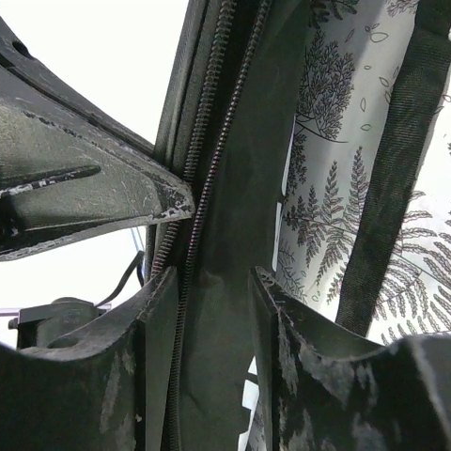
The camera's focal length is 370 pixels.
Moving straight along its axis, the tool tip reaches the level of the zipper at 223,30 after 0.033 meters.
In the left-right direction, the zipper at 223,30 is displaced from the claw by 0.004 meters to the right.
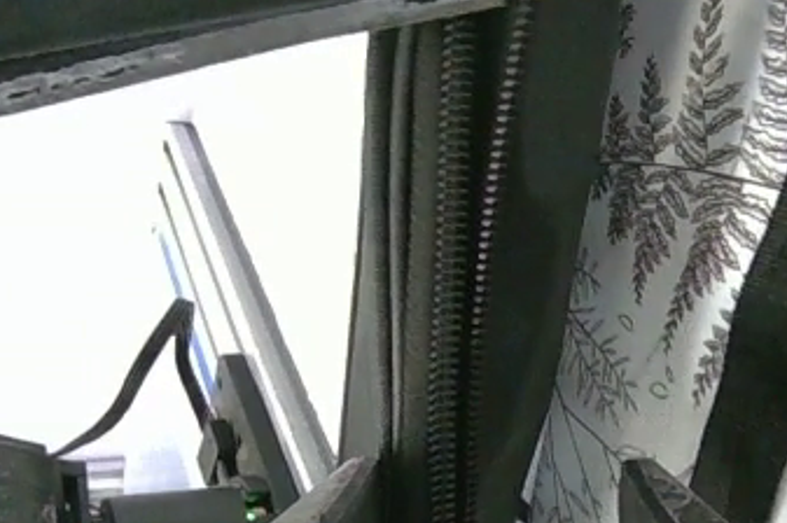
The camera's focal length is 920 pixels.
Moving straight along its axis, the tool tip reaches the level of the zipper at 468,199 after 0.027 meters.
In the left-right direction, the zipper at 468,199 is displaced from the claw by 0.004 meters to the left.
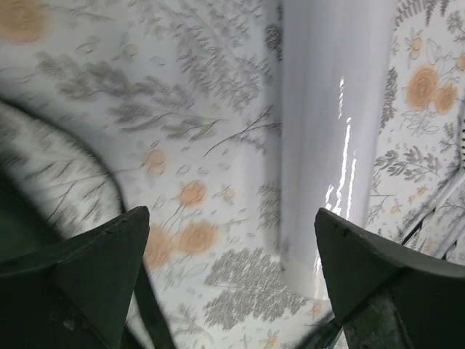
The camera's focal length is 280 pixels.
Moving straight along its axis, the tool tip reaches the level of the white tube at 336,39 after 0.084 meters.
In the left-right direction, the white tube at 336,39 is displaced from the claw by 0.061 meters to the right.
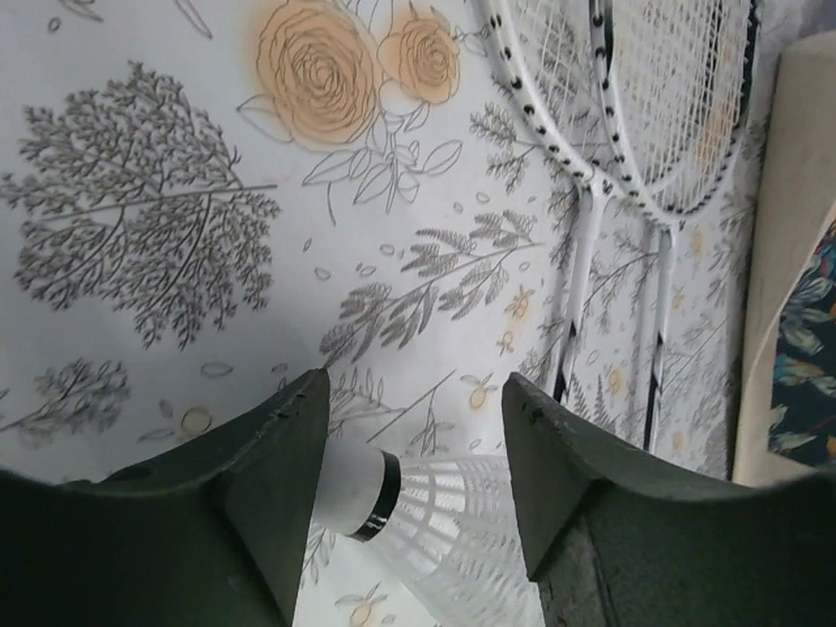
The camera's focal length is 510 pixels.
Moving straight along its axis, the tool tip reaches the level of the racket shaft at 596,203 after 0.097 meters.
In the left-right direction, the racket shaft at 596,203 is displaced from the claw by 0.077 meters to the right.
